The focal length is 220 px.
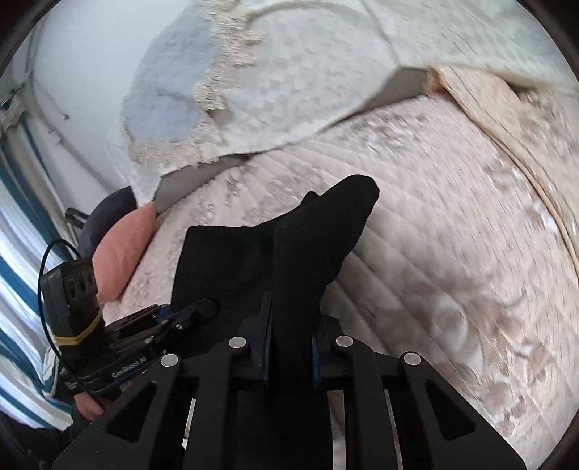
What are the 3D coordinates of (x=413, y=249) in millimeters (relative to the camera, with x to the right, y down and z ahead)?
(109, 6, 173)

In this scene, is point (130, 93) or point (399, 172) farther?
point (130, 93)

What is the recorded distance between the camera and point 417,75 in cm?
26.7

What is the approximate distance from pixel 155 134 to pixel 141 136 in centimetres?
10.0

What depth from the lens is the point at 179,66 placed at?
406 mm

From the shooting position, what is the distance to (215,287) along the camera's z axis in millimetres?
206

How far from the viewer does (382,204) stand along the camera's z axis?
22.3 cm

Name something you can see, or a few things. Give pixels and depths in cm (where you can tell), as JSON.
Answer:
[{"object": "pink cushion", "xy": [122, 249], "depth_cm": 60.0}, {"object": "pants", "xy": [307, 234]}, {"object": "pink bed cover", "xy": [452, 253], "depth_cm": 14.7}]

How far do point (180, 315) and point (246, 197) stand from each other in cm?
31.1

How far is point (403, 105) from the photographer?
12.57 inches

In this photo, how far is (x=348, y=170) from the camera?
293 mm

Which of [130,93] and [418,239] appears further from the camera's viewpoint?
[130,93]

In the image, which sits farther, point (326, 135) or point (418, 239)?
point (326, 135)

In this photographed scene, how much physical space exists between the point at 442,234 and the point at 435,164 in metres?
0.101

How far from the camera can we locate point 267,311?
0.328 feet

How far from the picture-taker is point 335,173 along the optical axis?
1.002ft

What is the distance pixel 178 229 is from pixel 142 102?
1.543 ft

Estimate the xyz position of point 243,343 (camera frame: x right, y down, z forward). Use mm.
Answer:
(-17, 38, 78)
